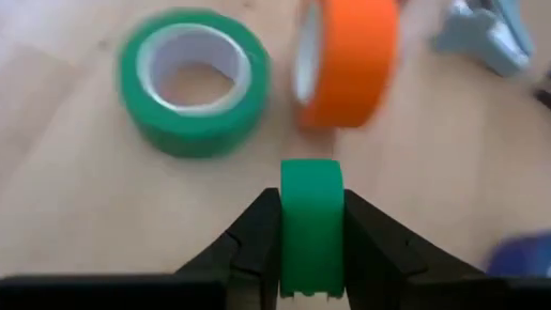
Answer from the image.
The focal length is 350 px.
distance from camera to the spot at x=457, y=28 (centimeters): 17.8
deeper object, the spot at x=521, y=68 vs the spot at x=39, y=80: spot at x=521, y=68
the spot at x=17, y=247 distance to camera (centimeters): 12.9
